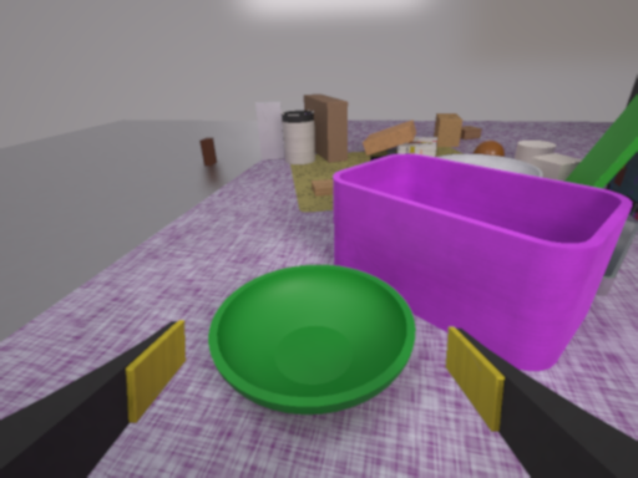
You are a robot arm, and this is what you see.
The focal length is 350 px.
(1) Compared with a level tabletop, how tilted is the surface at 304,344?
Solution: 0 degrees.
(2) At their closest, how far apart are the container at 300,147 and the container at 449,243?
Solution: 10.7 inches.
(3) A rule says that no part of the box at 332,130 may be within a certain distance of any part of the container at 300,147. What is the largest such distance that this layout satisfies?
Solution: 0.5 inches.
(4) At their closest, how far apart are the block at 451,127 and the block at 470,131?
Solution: 0.4 inches.
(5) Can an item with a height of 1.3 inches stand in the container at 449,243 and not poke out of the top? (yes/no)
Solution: Yes.
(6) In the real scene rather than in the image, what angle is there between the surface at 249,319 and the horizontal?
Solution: 40 degrees.
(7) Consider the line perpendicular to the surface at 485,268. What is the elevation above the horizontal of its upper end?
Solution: 0 degrees.
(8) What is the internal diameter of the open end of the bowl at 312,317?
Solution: 4.1 inches.
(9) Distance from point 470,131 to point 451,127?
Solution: 3.3 inches.
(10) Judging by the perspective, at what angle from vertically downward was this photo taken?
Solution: 62 degrees.
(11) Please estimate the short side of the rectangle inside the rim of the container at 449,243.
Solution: 3.7 inches.
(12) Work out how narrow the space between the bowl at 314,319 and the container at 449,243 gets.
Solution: 0.7 inches.
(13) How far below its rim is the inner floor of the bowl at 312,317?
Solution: 1.0 inches.
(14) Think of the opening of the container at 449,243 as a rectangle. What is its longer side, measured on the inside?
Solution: 6.3 inches.
